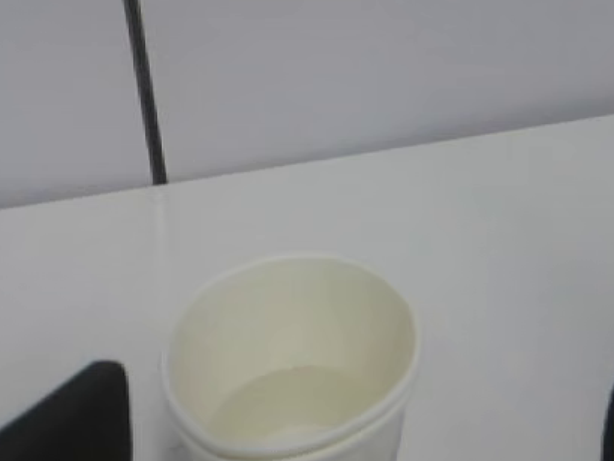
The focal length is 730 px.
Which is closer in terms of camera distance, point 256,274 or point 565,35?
point 256,274

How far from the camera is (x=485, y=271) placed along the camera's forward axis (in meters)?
0.349

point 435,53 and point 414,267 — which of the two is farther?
point 435,53

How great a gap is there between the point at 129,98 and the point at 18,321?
0.134m

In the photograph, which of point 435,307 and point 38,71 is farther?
point 38,71

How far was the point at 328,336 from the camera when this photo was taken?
0.236 meters

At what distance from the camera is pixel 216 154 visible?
0.435 meters

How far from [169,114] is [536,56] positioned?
0.229 meters

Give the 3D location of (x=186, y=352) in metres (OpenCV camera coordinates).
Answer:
(-0.033, 0.033, 0.207)

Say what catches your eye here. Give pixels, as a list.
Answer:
- paper cup [289, 416]

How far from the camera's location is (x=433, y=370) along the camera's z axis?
0.297 meters

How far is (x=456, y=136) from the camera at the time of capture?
1.553 ft

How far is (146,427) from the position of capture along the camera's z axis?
281mm

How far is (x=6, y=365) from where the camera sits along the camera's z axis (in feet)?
1.025

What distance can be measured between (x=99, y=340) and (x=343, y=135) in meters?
0.199

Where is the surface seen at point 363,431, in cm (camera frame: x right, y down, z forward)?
(1.4, 4.8, 17.9)

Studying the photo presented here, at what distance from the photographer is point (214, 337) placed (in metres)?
0.218

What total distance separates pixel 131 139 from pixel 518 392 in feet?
0.825
